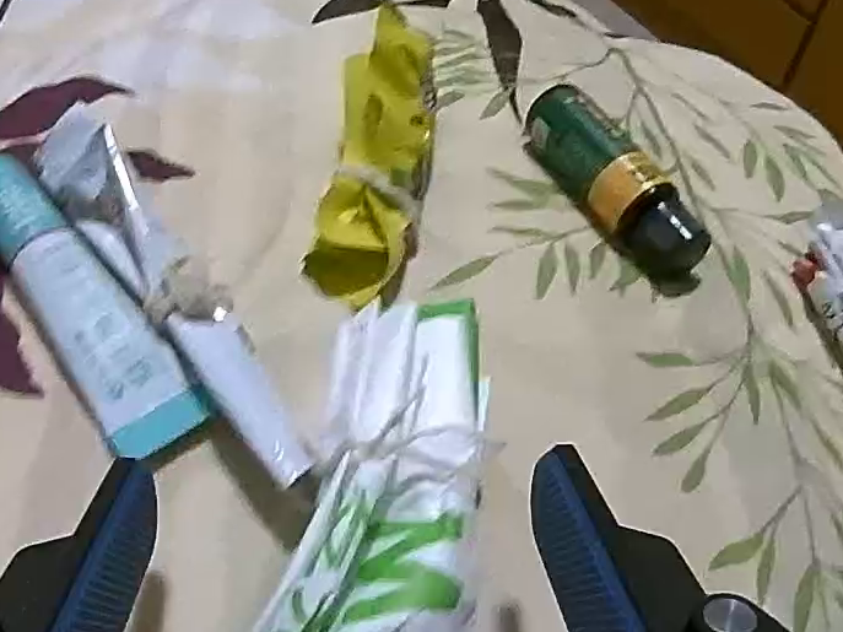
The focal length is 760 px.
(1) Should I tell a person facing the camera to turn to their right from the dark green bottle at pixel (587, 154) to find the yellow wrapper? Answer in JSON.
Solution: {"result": "yes"}
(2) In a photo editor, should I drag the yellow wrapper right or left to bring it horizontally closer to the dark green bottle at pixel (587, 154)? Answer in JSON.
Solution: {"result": "right"}
